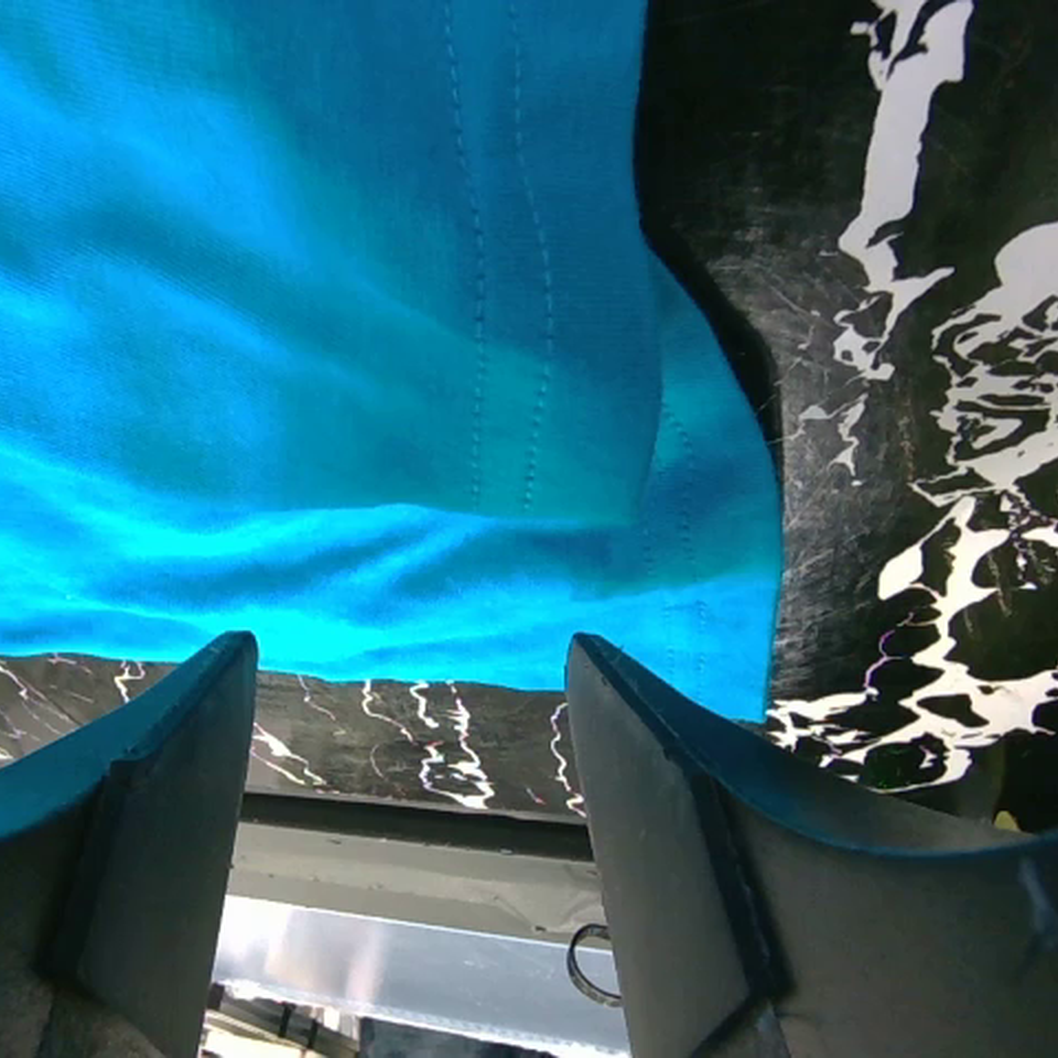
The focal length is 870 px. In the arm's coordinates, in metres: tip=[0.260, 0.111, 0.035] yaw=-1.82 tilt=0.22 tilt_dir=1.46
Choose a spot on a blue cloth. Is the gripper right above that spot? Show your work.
Blue cloth: pixel (142, 329)
Where the gripper would land: (438, 532)
Error right in the picture ≈ -0.035 m
Error up in the picture ≈ 0.058 m
Picture right, in the arm's axes = (cos(yaw), sin(yaw)) = (cos(-1.82), sin(-1.82)) = (-0.247, -0.969)
Picture up, in the arm's axes = (-sin(yaw), cos(yaw)) = (0.969, -0.247)
Move = error right × picture right + error up × picture up = -0.035 × (-0.247, -0.969) + 0.058 × (0.969, -0.247) = (0.065, 0.020) m
Target = tip + move = (0.260, 0.111) + (0.065, 0.020) = (0.325, 0.131) m
Distance to move = √(0.065² + 0.020²) = 0.068 m
Lined up (within 0.02 m)? 0.068 ≥ 0.02, so no
